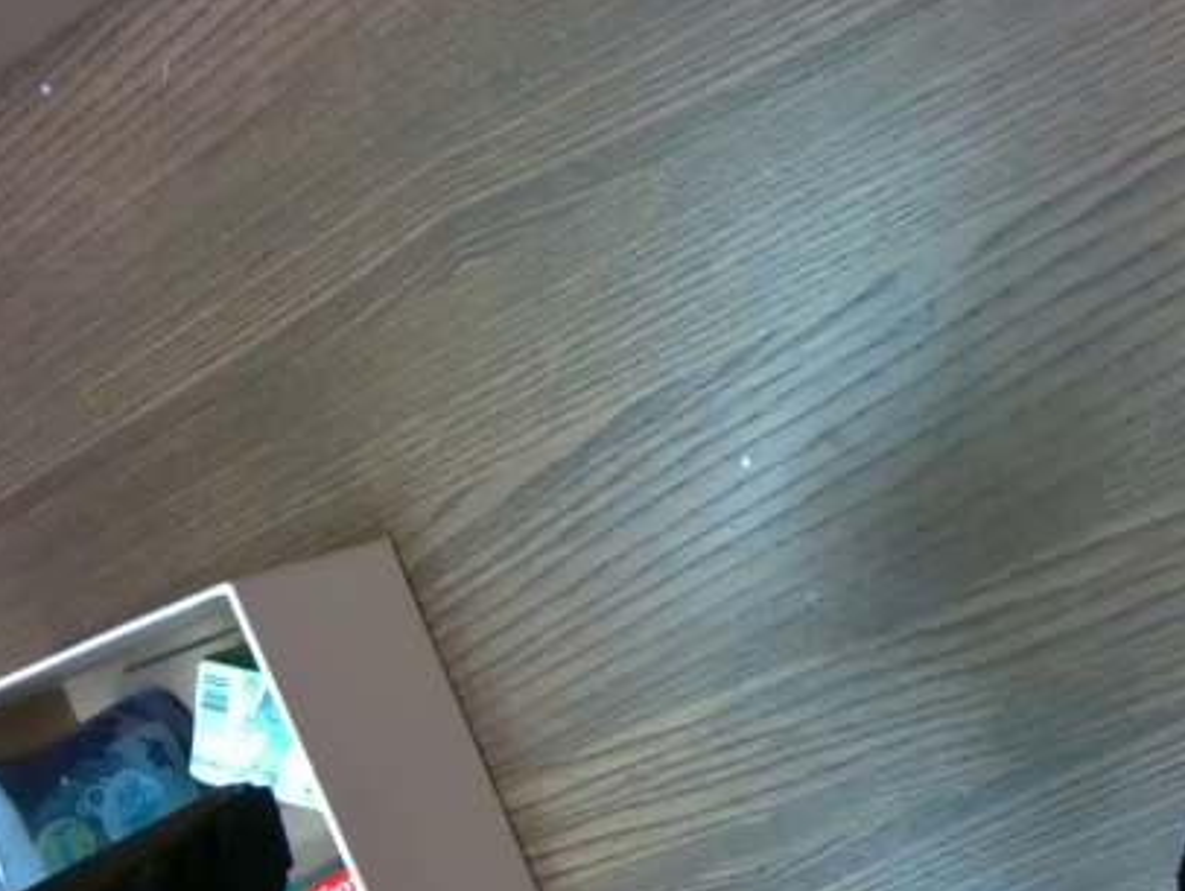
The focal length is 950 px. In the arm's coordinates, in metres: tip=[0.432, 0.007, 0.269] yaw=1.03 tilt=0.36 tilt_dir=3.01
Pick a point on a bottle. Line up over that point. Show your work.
Bottle: pixel (7, 819)
Going straight down, the gripper lands at: (831, 513)
Offset right in the image ≈ -0.283 m
Offset up in the image ≈ -0.104 m
Image right, in the arm's axes = (cos(yaw), sin(yaw)) = (cos(1.03), sin(1.03)) = (0.515, 0.857)
Image up, in the arm's axes = (-sin(yaw), cos(yaw)) = (-0.857, 0.515)
Move = offset right × image right + offset up × image up = -0.283 × (0.515, 0.857) + (-0.104) × (-0.857, 0.515) = (-0.057, -0.296) m
New position = tip + move = (0.432, 0.007) + (-0.057, -0.296) = (0.375, -0.289) m
Distance to move = √((-0.057)² + (-0.296)²) = 0.301 m
Lined up before the move (within 0.02 m)? 0.301 ≥ 0.02, so no
